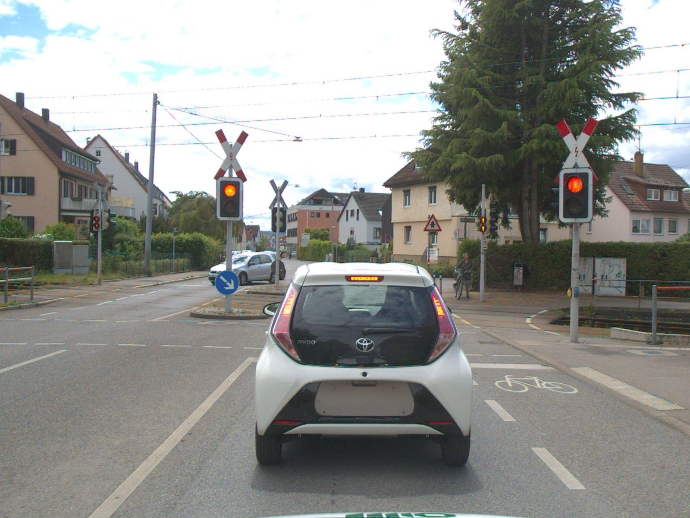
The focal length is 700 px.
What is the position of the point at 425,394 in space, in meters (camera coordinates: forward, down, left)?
(4.88, 0.91, -0.57)

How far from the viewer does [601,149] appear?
1118 inches

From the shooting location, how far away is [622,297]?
2566cm

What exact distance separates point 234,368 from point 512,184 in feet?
71.3

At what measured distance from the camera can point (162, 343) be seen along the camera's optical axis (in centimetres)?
1211

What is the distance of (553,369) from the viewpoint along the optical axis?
10.1 meters

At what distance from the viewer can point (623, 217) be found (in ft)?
189

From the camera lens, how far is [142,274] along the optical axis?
4015 centimetres

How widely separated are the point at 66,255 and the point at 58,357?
24.8 metres

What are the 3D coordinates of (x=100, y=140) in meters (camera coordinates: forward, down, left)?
(79.90, -12.79, 27.80)

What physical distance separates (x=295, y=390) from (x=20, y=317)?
14069 millimetres

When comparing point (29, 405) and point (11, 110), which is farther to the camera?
point (11, 110)

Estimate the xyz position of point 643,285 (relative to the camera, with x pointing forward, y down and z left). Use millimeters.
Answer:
(25739, 941, -11146)

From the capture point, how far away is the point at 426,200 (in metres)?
53.4

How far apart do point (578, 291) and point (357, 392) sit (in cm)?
2314

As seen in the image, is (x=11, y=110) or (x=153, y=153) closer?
(x=153, y=153)

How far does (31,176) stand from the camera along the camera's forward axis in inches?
2117

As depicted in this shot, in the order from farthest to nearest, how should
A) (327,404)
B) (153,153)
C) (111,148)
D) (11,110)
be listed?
(111,148), (11,110), (153,153), (327,404)

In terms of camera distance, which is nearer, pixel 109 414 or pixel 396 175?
pixel 109 414

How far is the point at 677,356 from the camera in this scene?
1133cm

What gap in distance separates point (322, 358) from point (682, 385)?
5.59m

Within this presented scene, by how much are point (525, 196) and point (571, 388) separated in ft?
66.8

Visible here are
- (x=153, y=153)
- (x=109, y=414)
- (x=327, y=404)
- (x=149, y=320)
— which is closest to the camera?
(x=327, y=404)
